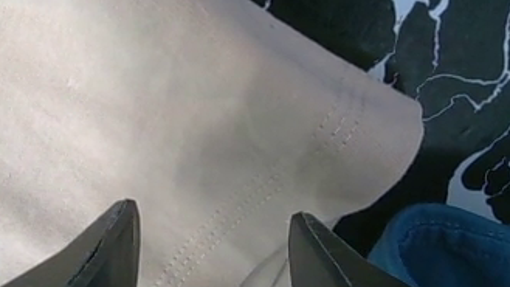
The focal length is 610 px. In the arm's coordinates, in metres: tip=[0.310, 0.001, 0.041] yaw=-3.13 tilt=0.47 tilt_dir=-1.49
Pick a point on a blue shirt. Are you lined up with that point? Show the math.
Blue shirt: at (489, 280)
Going straight down, the gripper lands at: (212, 175)
Offset right in the image ~ 0.074 m
Offset up in the image ~ -0.020 m
Image right, in the arm's axes = (cos(yaw), sin(yaw)) = (cos(-3.13), sin(-3.13)) = (-1.000, -0.012)
Image up, in the arm's axes = (-sin(yaw), cos(yaw)) = (0.012, -1.000)
Move = offset right * image right + offset up * image up = 0.074 * (-1.000, -0.012) + (-0.020) * (0.012, -1.000) = (-0.074, 0.019) m
New position = tip + move = (0.310, 0.001) + (-0.074, 0.019) = (0.236, 0.020) m
Length of the move = sqrt((-0.074)**2 + 0.019**2) = 0.076 m
Lined up (within 0.02 m)? 0.076 >= 0.02, so no
